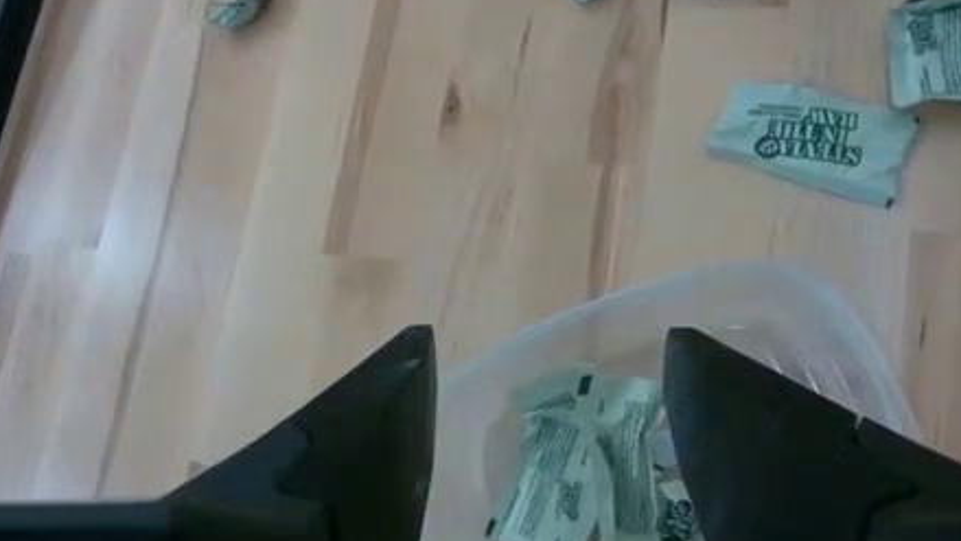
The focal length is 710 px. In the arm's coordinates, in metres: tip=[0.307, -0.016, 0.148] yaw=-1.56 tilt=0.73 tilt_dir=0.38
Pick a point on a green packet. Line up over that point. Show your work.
Green packet: pixel (819, 139)
Spot straight below the gripper: (641, 416)
Error right in the image ≈ 0.064 m
Error up in the image ≈ 0.089 m
Image right, in the arm's axes = (cos(yaw), sin(yaw)) = (cos(-1.56), sin(-1.56)) = (0.011, -1.000)
Image up, in the arm's axes = (-sin(yaw), cos(yaw)) = (1.000, 0.011)
Move = error right * image right + error up * image up = 0.064 * (0.011, -1.000) + 0.089 * (1.000, 0.011) = (0.090, -0.063) m
Goal = tip + move = (0.307, -0.016) + (0.090, -0.063) = (0.397, -0.079) m
Length of the move = sqrt(0.090^2 + (-0.063)^2) = 0.110 m
Lined up before the move (within 0.02 m)? 0.110 >= 0.02, so no
